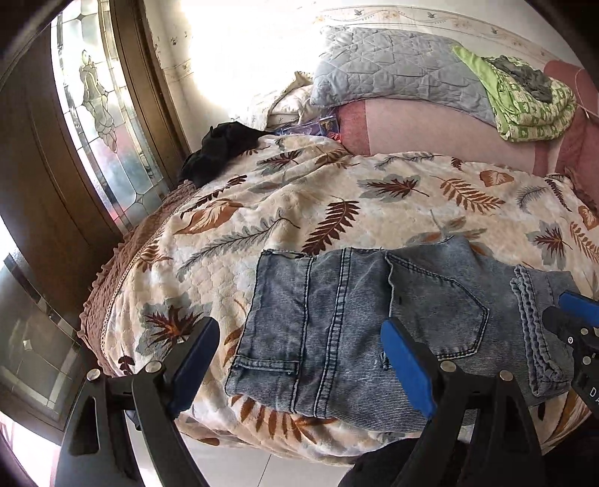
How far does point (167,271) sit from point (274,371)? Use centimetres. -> 28.9 centimetres
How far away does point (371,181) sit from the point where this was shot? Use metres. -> 0.478 metres
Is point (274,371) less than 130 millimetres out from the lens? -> nope
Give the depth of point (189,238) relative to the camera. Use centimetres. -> 42.8 centimetres
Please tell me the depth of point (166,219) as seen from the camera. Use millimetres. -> 519 millimetres
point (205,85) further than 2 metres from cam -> nope
